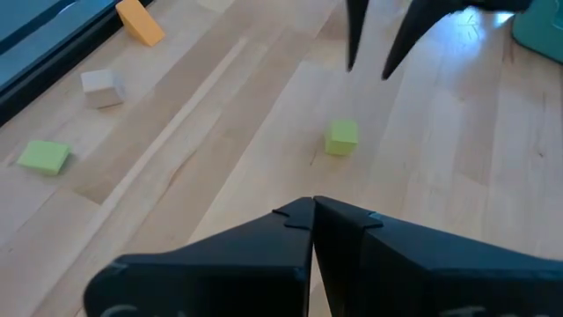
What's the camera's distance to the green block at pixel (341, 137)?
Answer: Approx. 33.2 cm
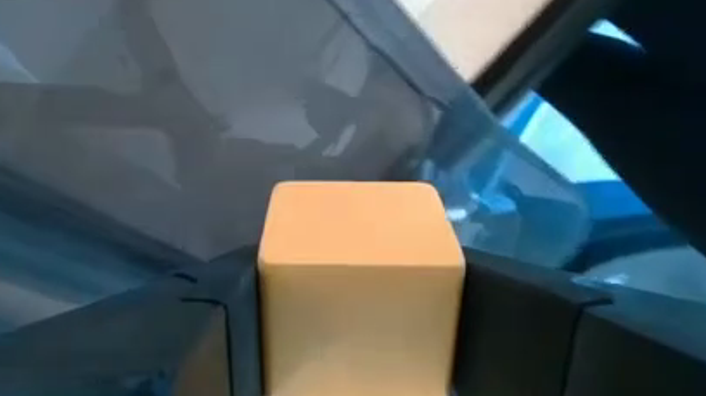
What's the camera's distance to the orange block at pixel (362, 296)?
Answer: Approx. 8.8 cm
